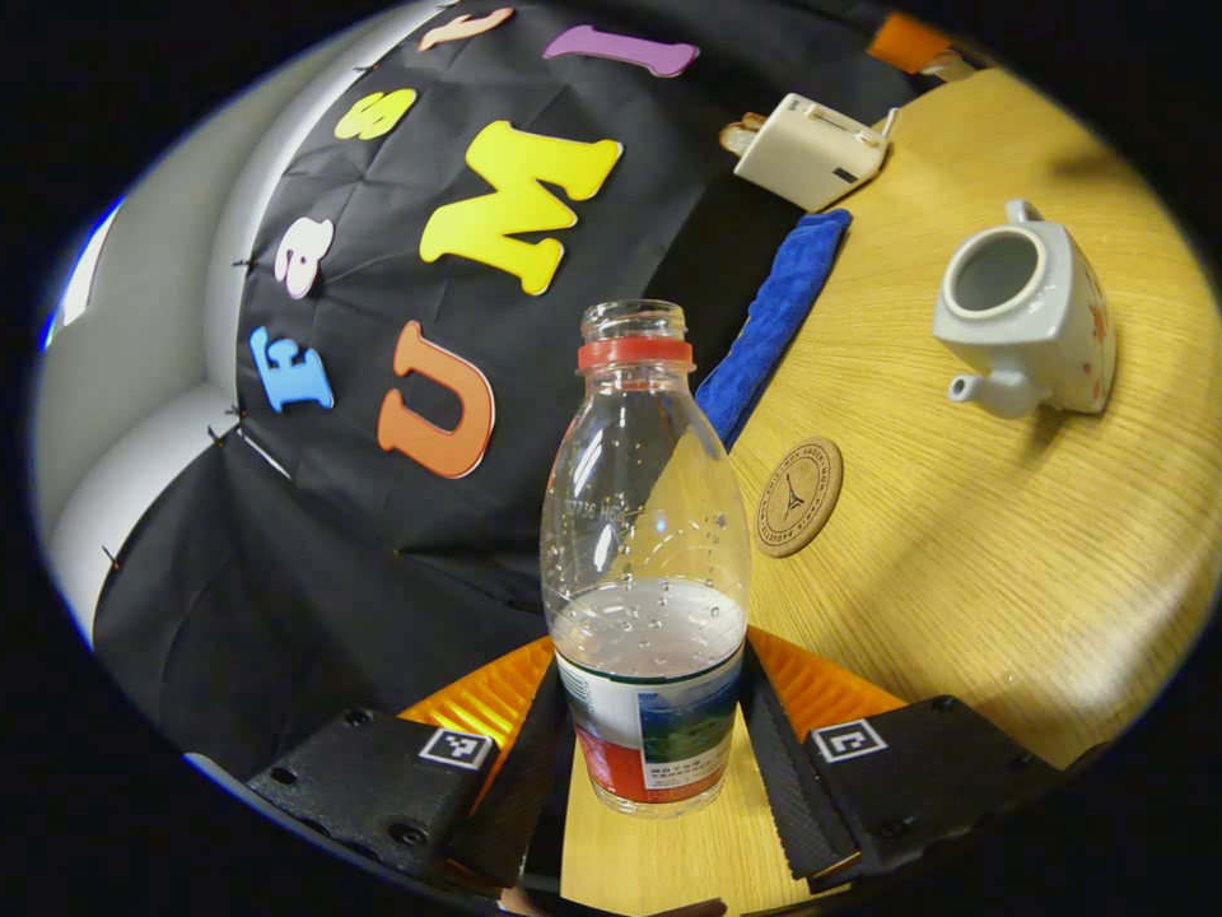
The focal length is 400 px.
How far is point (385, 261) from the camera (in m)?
0.547
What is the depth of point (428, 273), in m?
0.560
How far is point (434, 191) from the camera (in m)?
0.484
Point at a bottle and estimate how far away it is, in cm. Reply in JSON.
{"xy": [643, 526], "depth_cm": 8.9}
